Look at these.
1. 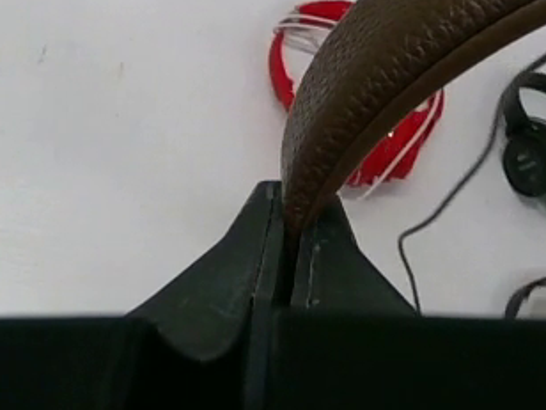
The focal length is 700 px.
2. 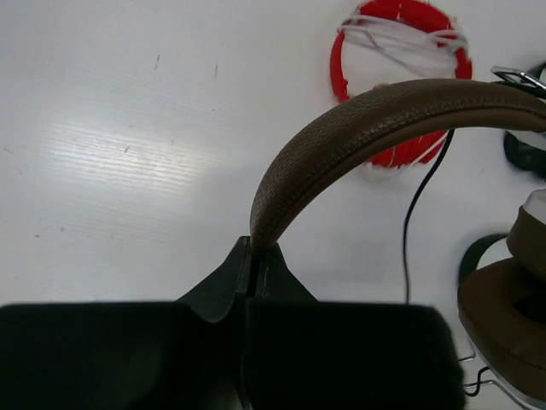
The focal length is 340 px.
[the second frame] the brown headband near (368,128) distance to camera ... 10 centimetres.
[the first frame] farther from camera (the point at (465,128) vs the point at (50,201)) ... The point at (465,128).
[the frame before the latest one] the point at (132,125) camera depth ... 59 centimetres.
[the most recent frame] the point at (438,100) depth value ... 10 centimetres.
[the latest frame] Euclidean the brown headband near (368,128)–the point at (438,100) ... 2 centimetres.
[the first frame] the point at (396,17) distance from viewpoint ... 11 centimetres.
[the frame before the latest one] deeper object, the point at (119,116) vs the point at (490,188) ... The point at (490,188).
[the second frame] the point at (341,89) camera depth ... 37 centimetres.
